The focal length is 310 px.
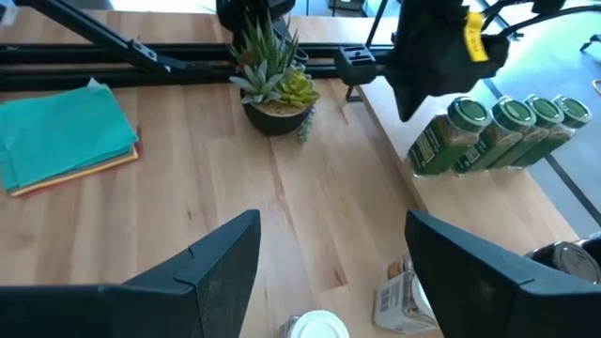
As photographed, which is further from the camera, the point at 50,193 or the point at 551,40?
the point at 551,40

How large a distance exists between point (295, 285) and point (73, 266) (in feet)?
0.743

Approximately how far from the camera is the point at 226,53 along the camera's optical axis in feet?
1.633

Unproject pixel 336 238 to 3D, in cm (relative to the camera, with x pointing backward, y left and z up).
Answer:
(-37.5, -3.8, -8.5)

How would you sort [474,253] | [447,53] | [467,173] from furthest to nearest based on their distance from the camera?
[467,173], [447,53], [474,253]

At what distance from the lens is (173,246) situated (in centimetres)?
33.2

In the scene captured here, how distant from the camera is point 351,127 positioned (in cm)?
48.5

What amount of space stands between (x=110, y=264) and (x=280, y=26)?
1.235 ft

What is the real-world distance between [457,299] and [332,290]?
284mm

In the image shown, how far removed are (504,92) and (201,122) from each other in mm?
2275

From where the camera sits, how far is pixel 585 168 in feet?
5.862

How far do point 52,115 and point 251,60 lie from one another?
254mm

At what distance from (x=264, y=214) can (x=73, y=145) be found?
0.781 ft

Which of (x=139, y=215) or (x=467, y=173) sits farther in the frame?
(x=467, y=173)

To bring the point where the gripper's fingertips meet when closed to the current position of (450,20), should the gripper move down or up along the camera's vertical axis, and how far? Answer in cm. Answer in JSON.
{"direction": "up", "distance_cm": 15.2}

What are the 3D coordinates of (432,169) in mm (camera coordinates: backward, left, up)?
(-378, -157, 0)

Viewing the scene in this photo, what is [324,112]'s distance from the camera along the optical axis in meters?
0.490

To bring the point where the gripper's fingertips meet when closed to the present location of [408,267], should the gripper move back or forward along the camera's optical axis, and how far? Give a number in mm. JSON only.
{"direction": "forward", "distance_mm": 211}

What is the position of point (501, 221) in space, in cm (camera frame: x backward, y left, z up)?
(-38.2, -24.8, -6.5)

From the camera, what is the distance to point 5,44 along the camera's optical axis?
40.9 centimetres

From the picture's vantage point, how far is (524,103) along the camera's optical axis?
343mm

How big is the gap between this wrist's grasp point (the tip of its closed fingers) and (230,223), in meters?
0.038

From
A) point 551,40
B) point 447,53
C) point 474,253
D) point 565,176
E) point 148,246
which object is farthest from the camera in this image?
point 551,40

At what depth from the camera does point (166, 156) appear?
0.391 metres

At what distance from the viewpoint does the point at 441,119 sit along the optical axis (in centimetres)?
34.7

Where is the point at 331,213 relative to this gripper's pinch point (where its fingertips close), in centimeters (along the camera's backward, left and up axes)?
(-28.4, -2.3, -3.8)
